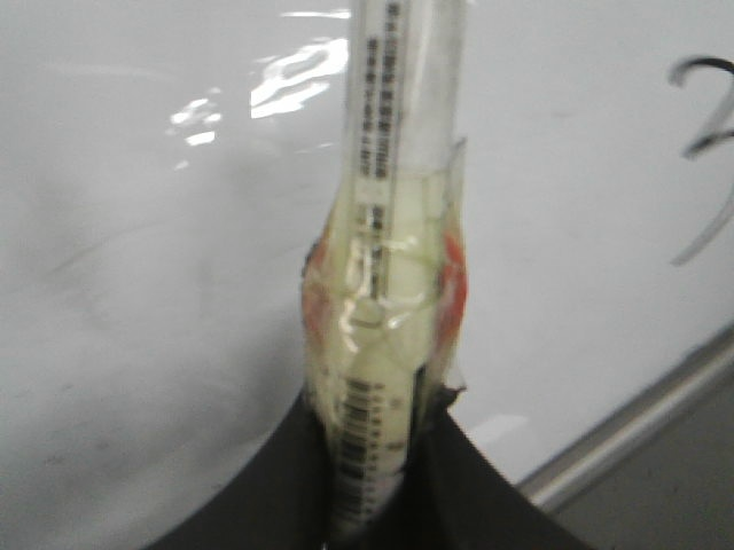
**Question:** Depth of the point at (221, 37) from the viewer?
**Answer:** About 13.9 cm.

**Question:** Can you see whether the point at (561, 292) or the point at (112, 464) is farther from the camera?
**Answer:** The point at (561, 292).

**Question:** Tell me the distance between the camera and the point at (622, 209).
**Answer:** About 19.8 cm.

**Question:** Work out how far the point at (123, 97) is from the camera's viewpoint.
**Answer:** About 13.5 cm.

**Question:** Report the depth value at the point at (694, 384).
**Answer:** About 23.2 cm.

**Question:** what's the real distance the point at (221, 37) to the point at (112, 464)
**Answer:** About 11.7 cm.

